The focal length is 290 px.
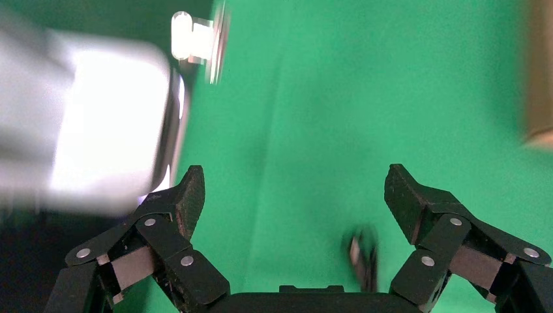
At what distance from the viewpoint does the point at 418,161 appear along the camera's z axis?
0.321 metres

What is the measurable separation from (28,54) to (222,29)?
0.218 m

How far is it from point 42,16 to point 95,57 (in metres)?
0.079

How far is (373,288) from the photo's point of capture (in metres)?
0.298

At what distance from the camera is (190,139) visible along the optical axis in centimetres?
31.4

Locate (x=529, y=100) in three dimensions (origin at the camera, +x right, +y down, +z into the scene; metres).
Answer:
(0.297, -0.070, 0.332)

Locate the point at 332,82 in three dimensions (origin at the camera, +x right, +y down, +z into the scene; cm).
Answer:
(6.3, -9.0, 33.1)

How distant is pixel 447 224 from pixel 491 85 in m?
0.331

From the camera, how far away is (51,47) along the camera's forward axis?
12.55 inches

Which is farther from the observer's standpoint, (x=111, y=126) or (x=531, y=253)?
(x=111, y=126)

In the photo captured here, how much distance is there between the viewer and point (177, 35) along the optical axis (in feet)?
1.084

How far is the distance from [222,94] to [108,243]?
25.3 centimetres

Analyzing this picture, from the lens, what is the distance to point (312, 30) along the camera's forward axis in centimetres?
34.0

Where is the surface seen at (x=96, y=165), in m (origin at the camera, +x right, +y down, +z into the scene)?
(-0.195, 0.007, 0.304)

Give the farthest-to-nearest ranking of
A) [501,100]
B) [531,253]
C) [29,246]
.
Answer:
[501,100] → [29,246] → [531,253]

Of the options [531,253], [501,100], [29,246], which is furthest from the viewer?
[501,100]

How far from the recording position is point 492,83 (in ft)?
1.110

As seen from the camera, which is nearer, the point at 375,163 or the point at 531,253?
the point at 531,253

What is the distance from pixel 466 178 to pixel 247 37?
0.986 feet

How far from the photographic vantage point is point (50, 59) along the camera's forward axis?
31.7cm

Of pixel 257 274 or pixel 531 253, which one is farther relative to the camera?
pixel 257 274

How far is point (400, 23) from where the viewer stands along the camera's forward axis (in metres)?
0.346

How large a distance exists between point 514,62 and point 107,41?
1.592ft
